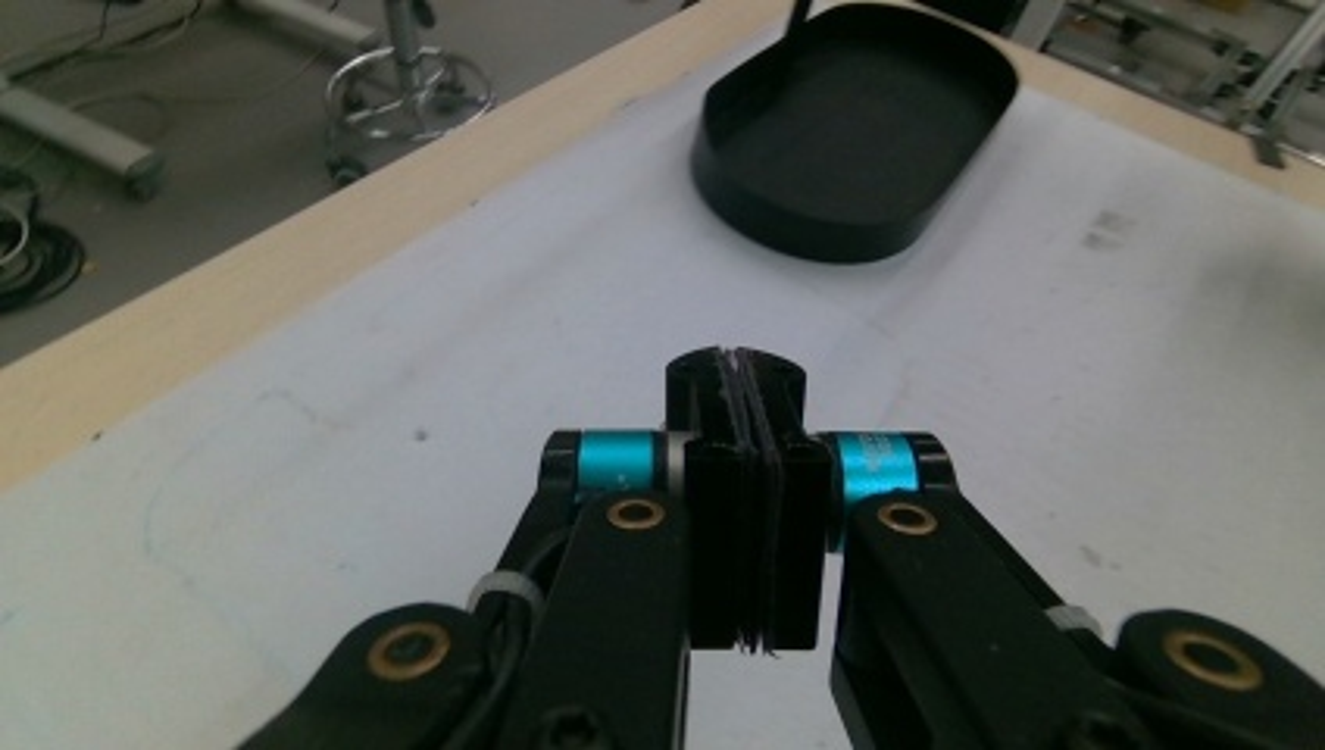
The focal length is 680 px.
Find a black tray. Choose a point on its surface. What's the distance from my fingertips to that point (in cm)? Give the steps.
Where the fingertips would meet: pixel (725, 412), depth ~ 11.2 cm
Black tray: pixel (854, 139), depth ~ 45.4 cm
Ahead = object depth - fingertip depth = 45.4 - 11.2 = 34.2 cm
Right of the fingertips ~ 12.0 cm
Down from the fingertips ~ -16.3 cm
Straight-line distance = sqrt(ahead**2 + right**2 + down**2) = sqrt(34.2**2 + 12.0**2 + (-16.3)**2) = 39.7 cm
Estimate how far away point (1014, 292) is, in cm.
37.9
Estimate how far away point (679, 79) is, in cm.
47.2
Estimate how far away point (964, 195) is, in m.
0.431
